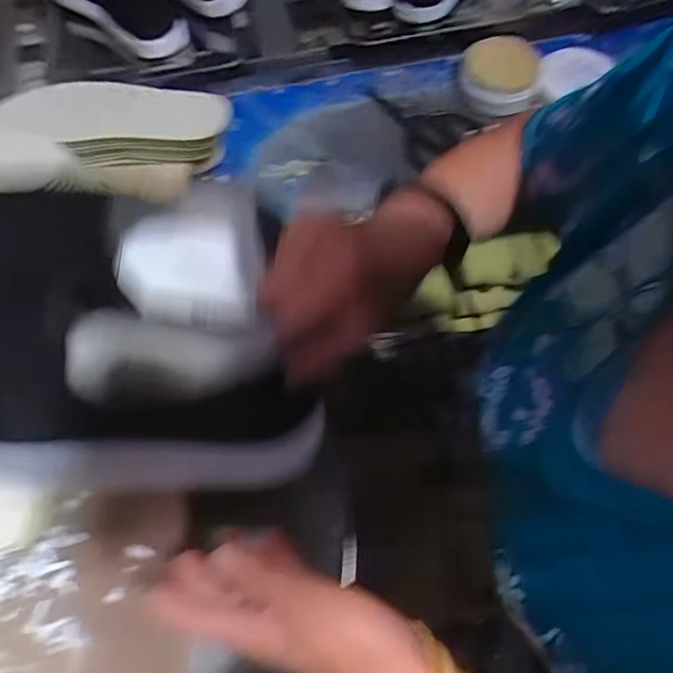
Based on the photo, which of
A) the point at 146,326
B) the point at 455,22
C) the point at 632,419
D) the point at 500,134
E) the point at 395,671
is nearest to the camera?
the point at 395,671

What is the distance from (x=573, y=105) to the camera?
1.096 feet

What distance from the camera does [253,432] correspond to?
0.282 meters

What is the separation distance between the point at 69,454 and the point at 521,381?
0.277m

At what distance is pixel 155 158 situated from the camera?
0.590 m

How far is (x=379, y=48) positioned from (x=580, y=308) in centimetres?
53.3

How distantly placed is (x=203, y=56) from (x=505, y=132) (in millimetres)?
480

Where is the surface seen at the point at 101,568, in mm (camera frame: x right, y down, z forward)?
(-199, 196, 428)

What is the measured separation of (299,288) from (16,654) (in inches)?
15.50

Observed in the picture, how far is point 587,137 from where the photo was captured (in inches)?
12.32

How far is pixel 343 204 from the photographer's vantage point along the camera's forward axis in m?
0.621

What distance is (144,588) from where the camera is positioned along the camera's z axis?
0.420 m

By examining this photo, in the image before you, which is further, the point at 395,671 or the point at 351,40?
the point at 351,40

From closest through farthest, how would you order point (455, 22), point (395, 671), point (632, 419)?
point (395, 671) → point (632, 419) → point (455, 22)

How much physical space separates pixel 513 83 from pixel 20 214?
1.935 ft

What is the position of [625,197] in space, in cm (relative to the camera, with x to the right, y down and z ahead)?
(16.0, -7.7, 28.0)

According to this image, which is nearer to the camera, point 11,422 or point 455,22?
point 11,422

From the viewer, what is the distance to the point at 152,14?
2.445ft

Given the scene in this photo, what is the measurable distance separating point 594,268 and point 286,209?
1.365 feet

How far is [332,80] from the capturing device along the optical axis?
705 millimetres

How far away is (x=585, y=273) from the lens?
289 mm

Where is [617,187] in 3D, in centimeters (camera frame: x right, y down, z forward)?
(15.9, -8.5, 28.7)

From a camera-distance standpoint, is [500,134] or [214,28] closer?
[500,134]
